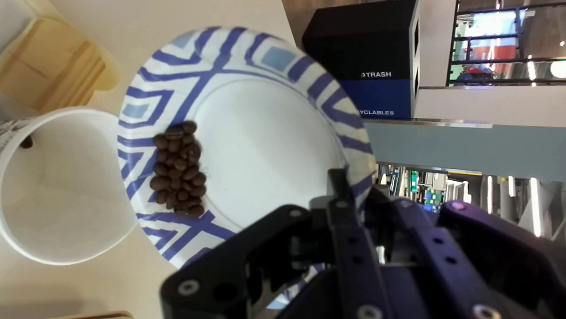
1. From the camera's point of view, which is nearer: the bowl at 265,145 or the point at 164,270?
The bowl at 265,145.
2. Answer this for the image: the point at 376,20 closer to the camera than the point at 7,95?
No.
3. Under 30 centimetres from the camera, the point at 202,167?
Yes.
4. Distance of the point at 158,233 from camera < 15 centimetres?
No.
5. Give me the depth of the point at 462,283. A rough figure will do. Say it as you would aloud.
Eight centimetres.
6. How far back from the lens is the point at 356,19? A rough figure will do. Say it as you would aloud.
Two hundred forty-three centimetres.
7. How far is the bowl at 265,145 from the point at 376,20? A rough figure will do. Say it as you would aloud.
Two hundred forty centimetres.
